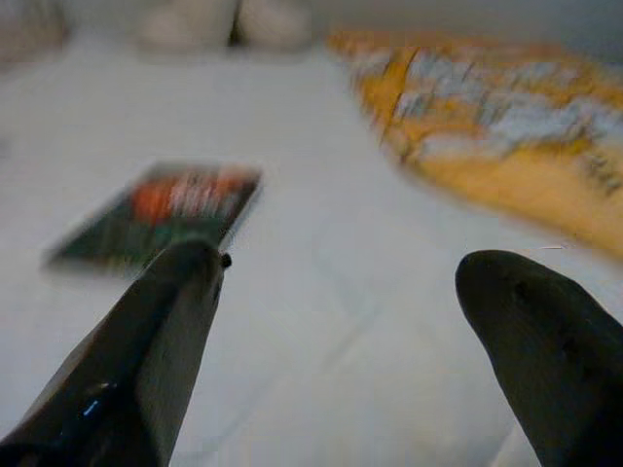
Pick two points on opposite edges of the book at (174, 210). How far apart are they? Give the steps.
Actual size ≈ 20.6 cm
Edge pixels: (59, 244), (258, 186)
Apparent size = √((258 - 59)² + (244 - 186)²) = 207 px
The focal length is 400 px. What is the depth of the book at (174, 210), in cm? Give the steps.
Distance = focal length × actual size / apparent size = 400 × 20.6 / 207 = 39.8 cm
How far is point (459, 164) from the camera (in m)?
0.48
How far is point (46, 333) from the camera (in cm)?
28.8
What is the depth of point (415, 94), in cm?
76.7
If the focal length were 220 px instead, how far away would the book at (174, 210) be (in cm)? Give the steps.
Distance = focal length × actual size / apparent size = 220 × 20.6 / 207 = 21.9 cm
